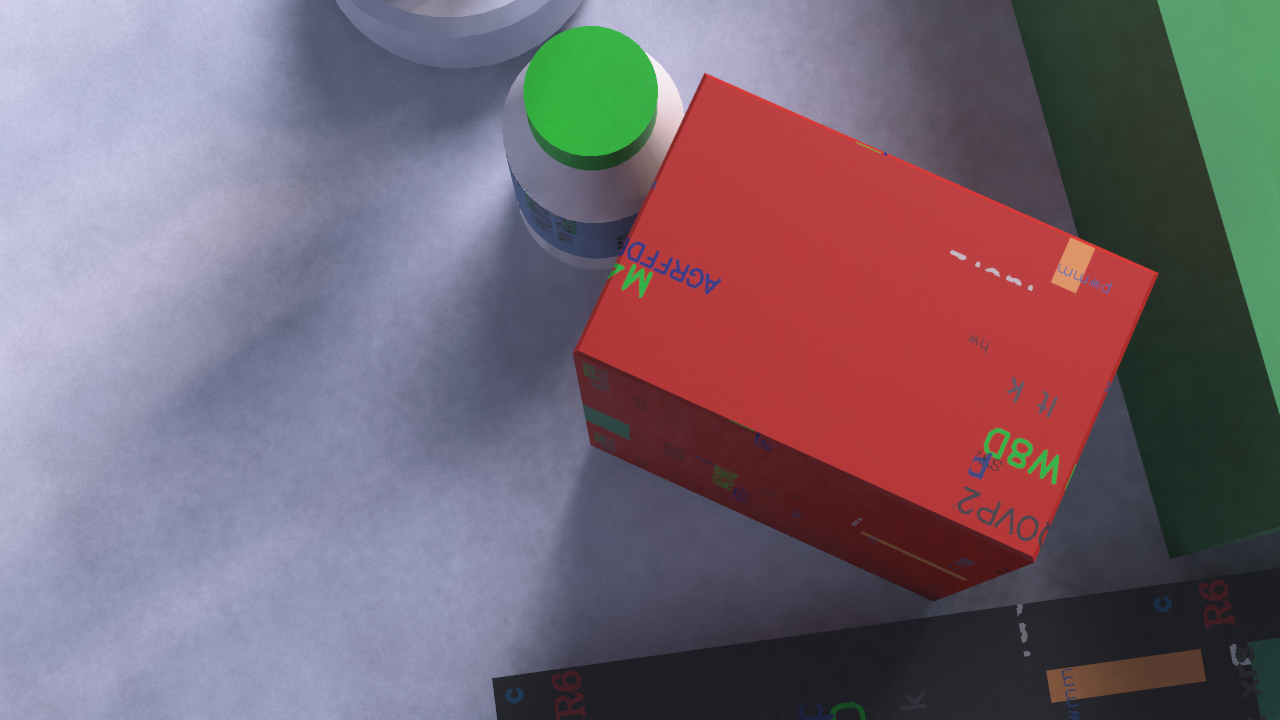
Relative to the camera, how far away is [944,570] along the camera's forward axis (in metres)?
0.490

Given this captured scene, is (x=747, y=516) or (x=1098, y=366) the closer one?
(x=1098, y=366)

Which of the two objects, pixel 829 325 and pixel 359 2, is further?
pixel 359 2

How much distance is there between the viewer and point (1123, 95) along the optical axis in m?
0.505

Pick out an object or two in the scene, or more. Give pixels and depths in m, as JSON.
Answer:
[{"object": "bottle", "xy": [587, 141], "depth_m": 0.486}]

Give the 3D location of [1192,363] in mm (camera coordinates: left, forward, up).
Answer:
(-126, 502, -1)

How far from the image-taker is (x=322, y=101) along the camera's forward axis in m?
0.584

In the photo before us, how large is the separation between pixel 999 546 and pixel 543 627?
0.573 feet

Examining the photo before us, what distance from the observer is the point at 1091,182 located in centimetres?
55.1

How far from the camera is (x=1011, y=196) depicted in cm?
58.0

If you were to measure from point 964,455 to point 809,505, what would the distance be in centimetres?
7.2

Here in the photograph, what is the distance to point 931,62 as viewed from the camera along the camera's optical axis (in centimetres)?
58.5

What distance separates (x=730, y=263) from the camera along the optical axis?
0.426 m

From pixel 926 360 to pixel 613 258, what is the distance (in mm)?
157

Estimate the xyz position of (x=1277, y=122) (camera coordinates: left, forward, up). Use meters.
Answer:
(-0.168, 0.579, 0.063)

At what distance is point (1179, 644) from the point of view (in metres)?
0.539

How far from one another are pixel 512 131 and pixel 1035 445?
155mm

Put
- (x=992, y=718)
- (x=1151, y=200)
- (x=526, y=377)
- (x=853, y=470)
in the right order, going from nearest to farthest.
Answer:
(x=853, y=470)
(x=1151, y=200)
(x=992, y=718)
(x=526, y=377)
